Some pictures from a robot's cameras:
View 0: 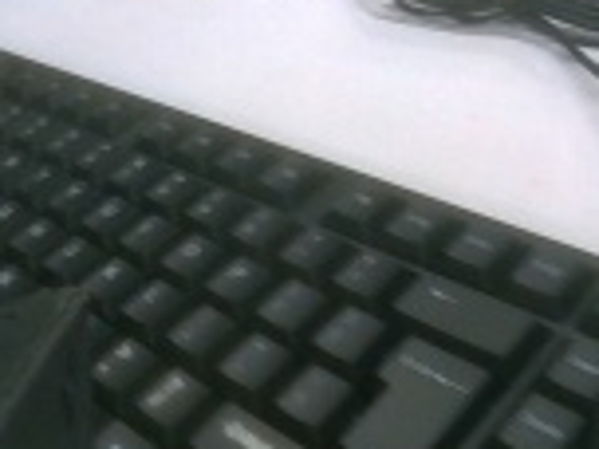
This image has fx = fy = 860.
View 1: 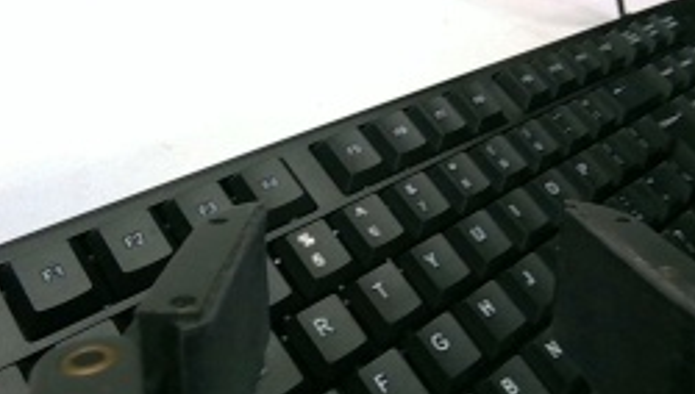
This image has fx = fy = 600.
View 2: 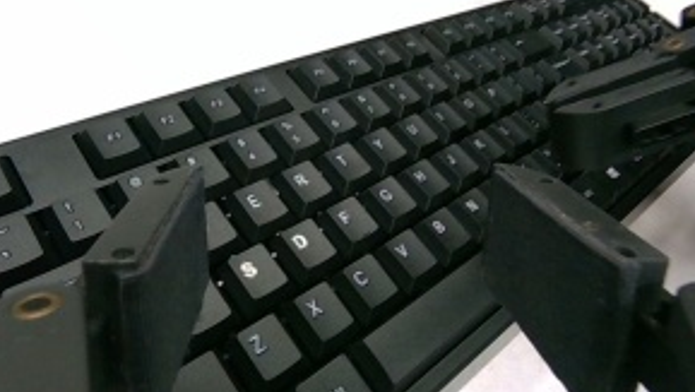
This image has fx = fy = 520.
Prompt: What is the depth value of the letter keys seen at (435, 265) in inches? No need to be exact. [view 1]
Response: roughly 6 inches

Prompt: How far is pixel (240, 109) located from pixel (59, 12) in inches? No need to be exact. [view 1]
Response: roughly 3 inches

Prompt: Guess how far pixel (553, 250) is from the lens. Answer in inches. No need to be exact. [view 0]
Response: roughly 8 inches

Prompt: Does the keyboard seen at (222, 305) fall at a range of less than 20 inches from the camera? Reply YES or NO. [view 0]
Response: YES

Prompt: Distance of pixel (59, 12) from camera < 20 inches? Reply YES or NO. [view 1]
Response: YES

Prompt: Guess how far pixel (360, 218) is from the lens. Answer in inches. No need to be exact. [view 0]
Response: roughly 9 inches

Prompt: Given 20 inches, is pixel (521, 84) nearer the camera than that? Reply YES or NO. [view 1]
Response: YES

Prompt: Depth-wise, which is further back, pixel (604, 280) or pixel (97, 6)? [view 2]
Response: pixel (97, 6)

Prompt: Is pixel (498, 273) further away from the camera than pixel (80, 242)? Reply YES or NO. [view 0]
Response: NO

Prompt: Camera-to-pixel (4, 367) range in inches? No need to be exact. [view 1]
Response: roughly 5 inches

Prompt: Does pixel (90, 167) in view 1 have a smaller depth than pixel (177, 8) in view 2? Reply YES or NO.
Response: YES

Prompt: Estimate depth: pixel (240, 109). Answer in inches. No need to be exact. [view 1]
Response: roughly 8 inches

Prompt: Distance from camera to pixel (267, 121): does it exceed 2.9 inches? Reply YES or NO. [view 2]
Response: YES

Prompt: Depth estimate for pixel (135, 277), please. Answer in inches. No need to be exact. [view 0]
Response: roughly 9 inches

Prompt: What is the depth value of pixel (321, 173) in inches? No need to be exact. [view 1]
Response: roughly 7 inches

